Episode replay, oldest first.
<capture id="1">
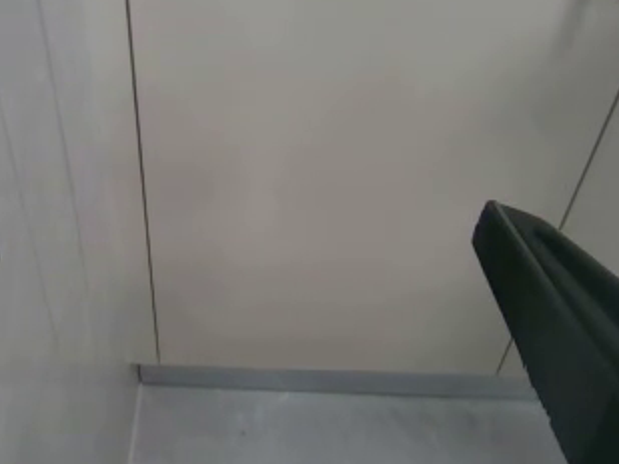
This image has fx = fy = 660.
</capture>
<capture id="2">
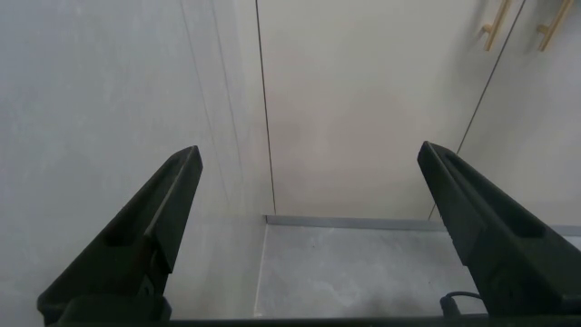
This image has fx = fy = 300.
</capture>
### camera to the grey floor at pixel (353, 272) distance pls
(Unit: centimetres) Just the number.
78.7

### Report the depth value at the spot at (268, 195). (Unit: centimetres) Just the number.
74.0

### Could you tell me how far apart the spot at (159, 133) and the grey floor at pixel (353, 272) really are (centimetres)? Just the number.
68.4

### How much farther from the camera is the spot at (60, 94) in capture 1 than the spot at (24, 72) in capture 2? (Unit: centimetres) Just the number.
28.7

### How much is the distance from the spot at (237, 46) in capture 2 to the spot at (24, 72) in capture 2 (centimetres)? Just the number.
37.8

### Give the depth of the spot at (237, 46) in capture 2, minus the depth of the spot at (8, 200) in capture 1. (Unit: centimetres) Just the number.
15.4

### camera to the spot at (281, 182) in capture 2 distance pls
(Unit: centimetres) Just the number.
70.9

